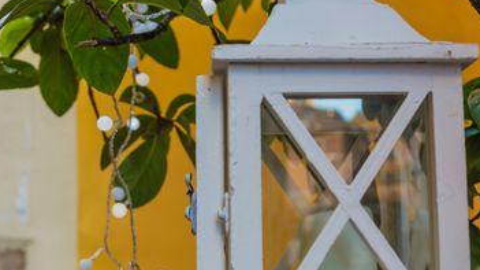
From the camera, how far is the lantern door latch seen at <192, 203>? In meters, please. It's about 0.928 m away.
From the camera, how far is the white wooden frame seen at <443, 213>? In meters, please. It's about 0.869 m away.
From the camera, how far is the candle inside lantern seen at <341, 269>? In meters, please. It's about 0.869 m away.
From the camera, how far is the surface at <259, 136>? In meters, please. It's about 0.866 m away.
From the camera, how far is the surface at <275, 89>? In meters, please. It's about 0.865 m away.
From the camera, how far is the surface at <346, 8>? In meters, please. It's about 0.898 m away.
